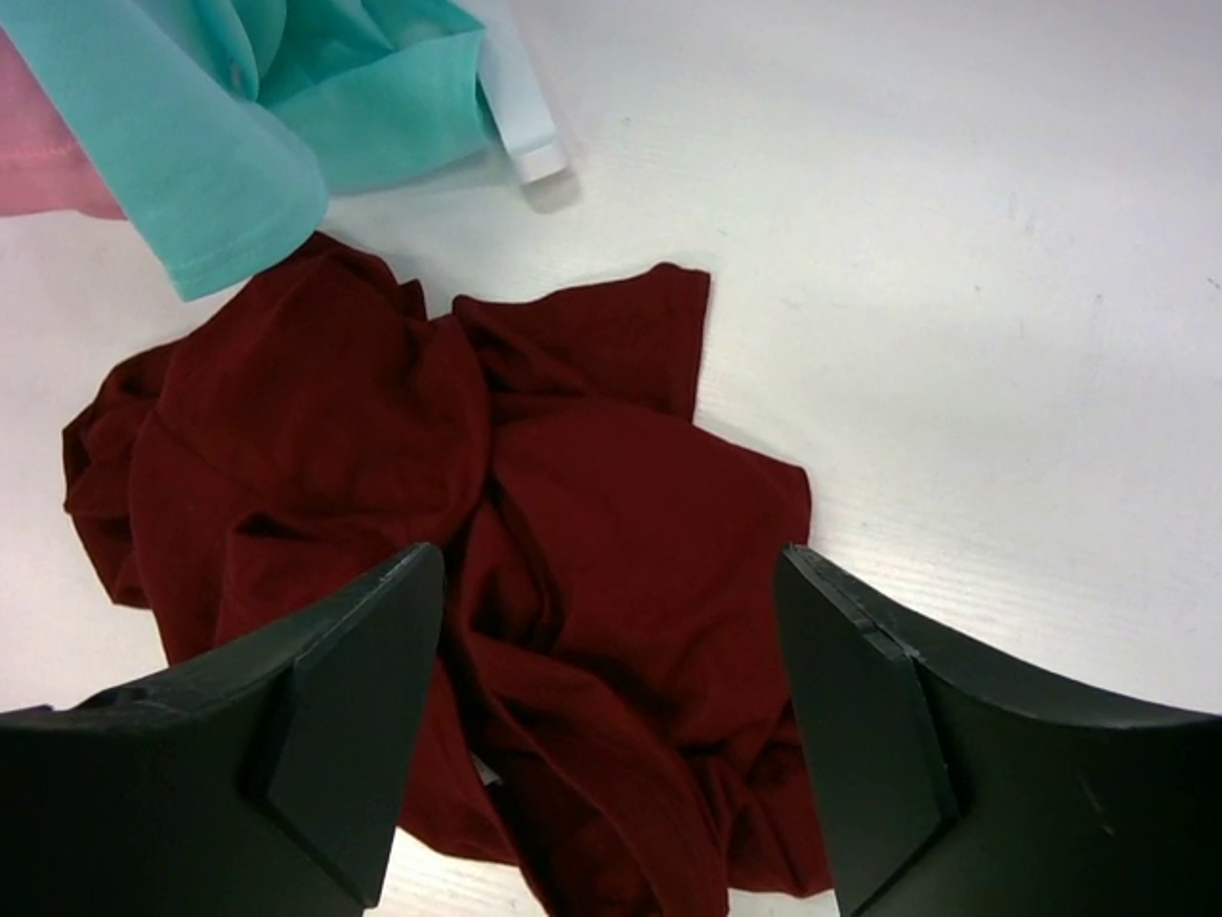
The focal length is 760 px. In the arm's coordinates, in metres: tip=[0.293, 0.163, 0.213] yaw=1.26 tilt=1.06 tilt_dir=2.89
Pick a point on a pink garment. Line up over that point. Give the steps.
Pink garment: pixel (48, 172)
Going straight down, the gripper lands at: (652, 584)
Offset right in the picture: about -0.176 m
Offset up in the picture: about 0.121 m
Picture right, in the arm's axes = (cos(yaw), sin(yaw)) = (cos(1.26), sin(1.26)) = (0.306, 0.952)
Picture up, in the arm's axes = (-sin(yaw), cos(yaw)) = (-0.952, 0.306)
Move = offset right * picture right + offset up * picture up = -0.176 * (0.306, 0.952) + 0.121 * (-0.952, 0.306) = (-0.169, -0.131) m
New position = tip + move = (0.293, 0.163) + (-0.169, -0.131) = (0.124, 0.032) m
Length of the move = sqrt((-0.169)^2 + (-0.131)^2) = 0.214 m
Lined up before moving (within 0.02 m)? 0.214 >= 0.02, so no
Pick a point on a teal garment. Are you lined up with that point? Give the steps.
Teal garment: pixel (218, 113)
Going straight down, the gripper lands at: (652, 584)
Offset right in the picture: about -0.126 m
Offset up in the picture: about 0.141 m
Picture right, in the arm's axes = (cos(yaw), sin(yaw)) = (cos(1.26), sin(1.26)) = (0.306, 0.952)
Picture up, in the arm's axes = (-sin(yaw), cos(yaw)) = (-0.952, 0.306)
Move = offset right * picture right + offset up * picture up = -0.126 * (0.306, 0.952) + 0.141 * (-0.952, 0.306) = (-0.173, -0.077) m
New position = tip + move = (0.293, 0.163) + (-0.173, -0.077) = (0.120, 0.086) m
Length of the move = sqrt((-0.173)^2 + (-0.077)^2) = 0.189 m
Lined up (within 0.02 m)? 0.189 >= 0.02, so no
